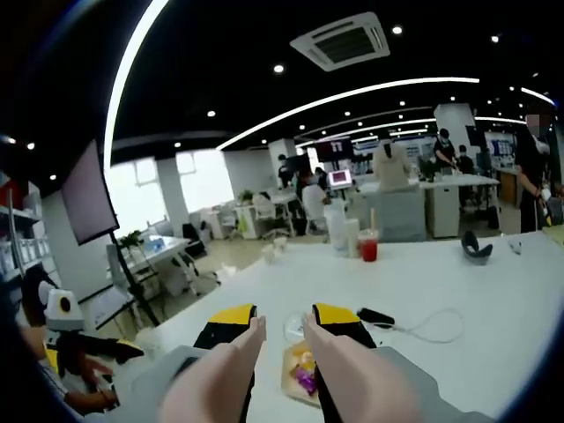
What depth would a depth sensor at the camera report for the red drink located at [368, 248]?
Around 71.5 centimetres
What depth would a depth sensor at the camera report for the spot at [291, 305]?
Around 59.3 centimetres
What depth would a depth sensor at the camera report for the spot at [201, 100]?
Around 271.3 centimetres
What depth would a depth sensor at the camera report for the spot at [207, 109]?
Around 313.5 centimetres
